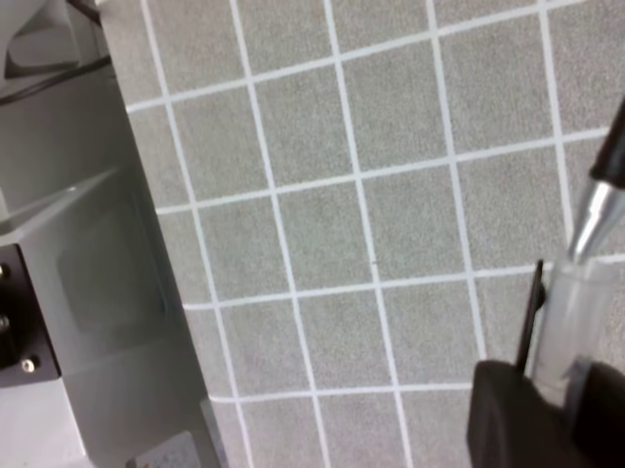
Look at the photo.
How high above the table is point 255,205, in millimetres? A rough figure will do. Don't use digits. Zero millimetres
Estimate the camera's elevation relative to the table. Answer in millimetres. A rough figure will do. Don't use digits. Two hundred forty-six millimetres
